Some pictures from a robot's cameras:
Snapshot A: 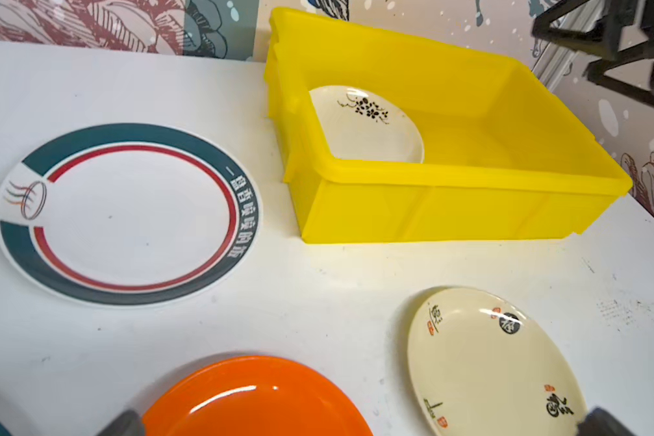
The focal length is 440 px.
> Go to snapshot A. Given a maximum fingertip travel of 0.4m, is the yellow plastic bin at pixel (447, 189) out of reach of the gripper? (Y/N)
N
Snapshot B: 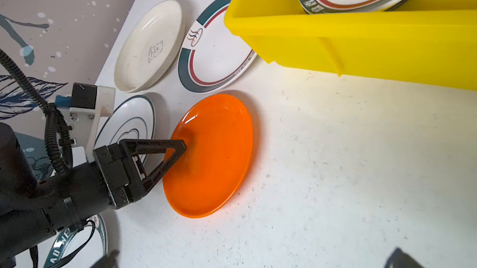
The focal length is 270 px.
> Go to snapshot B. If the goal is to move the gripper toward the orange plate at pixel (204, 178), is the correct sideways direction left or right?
left
